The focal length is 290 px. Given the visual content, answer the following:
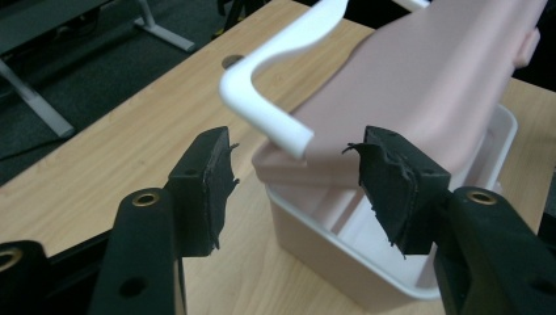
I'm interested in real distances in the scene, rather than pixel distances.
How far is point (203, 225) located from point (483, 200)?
7.3cm

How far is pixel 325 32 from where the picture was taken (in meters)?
0.208

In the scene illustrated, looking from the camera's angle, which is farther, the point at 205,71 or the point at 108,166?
the point at 205,71

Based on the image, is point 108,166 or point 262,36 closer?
point 108,166

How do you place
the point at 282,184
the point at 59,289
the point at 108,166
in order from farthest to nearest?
the point at 108,166 > the point at 282,184 > the point at 59,289

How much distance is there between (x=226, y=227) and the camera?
1.152 feet

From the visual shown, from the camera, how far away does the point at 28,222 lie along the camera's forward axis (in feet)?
1.186

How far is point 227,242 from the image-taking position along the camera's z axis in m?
0.341

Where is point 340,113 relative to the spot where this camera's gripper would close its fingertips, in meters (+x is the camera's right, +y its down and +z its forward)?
(0.034, -0.023, 0.069)

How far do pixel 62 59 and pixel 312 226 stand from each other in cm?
201.1

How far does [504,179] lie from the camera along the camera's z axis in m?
0.383

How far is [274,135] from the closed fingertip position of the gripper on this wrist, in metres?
0.061

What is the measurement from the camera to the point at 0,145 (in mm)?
1276

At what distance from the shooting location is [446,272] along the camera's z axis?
7.1 centimetres

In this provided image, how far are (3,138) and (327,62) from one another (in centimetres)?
155.7

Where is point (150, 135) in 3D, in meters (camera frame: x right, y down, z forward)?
(-0.199, -0.034, 0.441)

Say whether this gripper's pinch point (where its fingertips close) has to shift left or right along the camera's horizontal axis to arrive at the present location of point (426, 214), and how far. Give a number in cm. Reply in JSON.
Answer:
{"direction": "right", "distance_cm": 3.6}

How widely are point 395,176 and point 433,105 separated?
9.4 centimetres

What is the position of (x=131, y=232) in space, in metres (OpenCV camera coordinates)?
(-0.032, 0.016, 0.062)

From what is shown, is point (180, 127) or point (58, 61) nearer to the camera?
point (180, 127)

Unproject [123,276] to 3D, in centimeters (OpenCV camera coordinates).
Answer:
(-2.8, 2.1, 5.1)

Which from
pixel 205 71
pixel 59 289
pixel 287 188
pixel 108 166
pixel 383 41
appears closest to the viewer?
pixel 59 289

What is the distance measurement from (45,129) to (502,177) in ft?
5.545

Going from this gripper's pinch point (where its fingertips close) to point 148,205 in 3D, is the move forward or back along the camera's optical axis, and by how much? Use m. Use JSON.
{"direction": "back", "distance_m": 0.037}

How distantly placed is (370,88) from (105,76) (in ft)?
5.687

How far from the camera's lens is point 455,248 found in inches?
2.79

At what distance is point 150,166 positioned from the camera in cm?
40.8
